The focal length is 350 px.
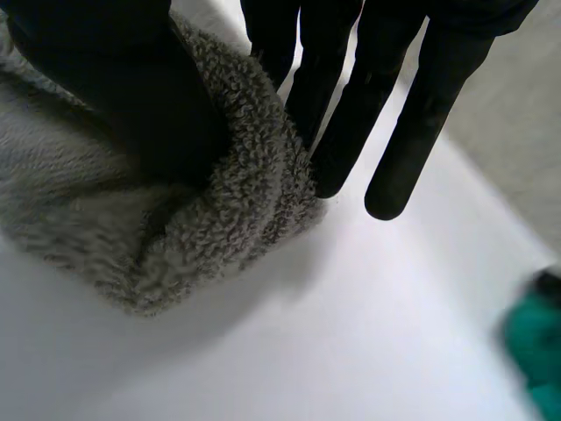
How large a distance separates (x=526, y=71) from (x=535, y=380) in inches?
17.78

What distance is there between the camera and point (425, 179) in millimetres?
398

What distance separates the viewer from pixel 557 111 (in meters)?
0.490

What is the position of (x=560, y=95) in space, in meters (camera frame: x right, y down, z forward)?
(0.400, -0.159, 0.483)

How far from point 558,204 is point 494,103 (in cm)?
18.0

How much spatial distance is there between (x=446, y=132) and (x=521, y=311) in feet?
1.265

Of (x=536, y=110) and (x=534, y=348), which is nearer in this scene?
(x=534, y=348)

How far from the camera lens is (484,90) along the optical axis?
20.99 inches

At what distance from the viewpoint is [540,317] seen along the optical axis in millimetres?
245

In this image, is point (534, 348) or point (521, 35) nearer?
point (534, 348)

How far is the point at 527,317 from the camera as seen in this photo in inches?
9.99

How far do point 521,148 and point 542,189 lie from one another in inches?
2.73

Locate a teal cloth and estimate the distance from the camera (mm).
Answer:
(535,346), 238 mm

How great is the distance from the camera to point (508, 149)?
1.755 ft

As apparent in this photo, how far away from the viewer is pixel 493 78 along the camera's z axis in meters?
0.522

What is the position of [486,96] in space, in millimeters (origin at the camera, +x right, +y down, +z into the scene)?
(326, -174, 533)

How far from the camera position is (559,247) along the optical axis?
53.0 cm
